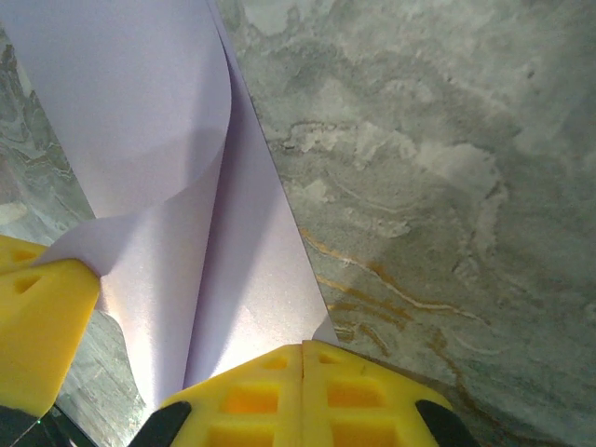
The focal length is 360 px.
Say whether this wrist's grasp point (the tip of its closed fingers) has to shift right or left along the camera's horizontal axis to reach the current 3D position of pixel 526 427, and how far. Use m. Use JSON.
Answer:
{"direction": "right", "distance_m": 0.039}

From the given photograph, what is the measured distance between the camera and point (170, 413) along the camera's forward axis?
0.061 metres

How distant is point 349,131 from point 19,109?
0.167 metres

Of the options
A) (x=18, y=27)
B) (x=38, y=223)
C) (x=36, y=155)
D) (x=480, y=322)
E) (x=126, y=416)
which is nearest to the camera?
(x=480, y=322)

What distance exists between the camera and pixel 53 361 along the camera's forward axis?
99mm

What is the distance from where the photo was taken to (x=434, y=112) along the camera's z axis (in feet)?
0.181

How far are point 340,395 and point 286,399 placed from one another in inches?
0.51

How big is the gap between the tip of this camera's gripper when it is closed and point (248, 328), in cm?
2.1

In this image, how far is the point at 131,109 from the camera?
104 millimetres

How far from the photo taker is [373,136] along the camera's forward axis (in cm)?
6.3

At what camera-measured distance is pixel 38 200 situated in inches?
7.41

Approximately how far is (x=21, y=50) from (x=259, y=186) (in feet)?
0.405

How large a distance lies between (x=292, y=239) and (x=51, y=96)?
11.6 cm

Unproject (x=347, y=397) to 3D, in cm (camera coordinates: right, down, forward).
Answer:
(1.0, 3.5, 7.2)

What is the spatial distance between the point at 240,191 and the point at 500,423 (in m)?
0.072

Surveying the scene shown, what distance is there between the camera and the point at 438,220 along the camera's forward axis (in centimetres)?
6.1

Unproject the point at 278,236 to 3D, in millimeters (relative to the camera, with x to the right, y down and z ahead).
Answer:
(-5, 3, 86)

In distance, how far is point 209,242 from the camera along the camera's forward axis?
10.3cm

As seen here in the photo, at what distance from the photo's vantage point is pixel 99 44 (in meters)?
0.103

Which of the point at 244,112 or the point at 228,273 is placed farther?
the point at 228,273

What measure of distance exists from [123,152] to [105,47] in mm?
30

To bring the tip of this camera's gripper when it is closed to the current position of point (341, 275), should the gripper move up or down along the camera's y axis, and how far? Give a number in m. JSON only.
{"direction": "up", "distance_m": 0.024}

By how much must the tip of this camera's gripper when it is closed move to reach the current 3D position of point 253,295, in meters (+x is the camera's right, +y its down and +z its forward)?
(-0.013, -0.016, 0.006)

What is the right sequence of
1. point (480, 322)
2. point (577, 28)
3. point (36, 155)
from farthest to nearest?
point (36, 155), point (480, 322), point (577, 28)

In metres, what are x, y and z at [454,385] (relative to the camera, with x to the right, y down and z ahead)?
(0.030, 0.031, 0.070)

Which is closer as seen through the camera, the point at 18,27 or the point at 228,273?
the point at 228,273
